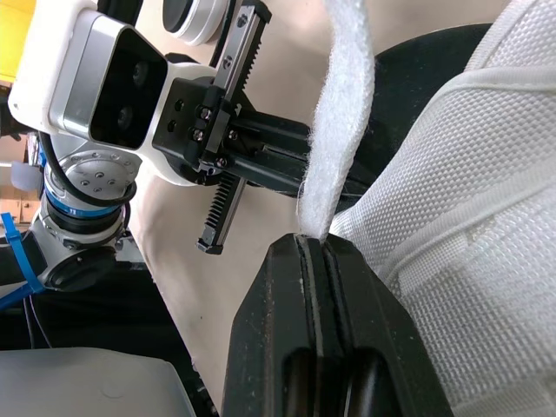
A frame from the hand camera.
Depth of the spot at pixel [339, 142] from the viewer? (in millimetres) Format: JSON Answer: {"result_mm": 82}
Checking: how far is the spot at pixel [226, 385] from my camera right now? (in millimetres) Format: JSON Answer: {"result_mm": 56}
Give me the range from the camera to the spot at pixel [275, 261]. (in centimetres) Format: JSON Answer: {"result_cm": 7}
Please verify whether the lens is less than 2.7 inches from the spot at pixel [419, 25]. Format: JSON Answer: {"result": false}
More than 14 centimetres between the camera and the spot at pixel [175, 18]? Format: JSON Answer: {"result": true}
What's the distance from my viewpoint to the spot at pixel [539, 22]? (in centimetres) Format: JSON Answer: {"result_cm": 8}
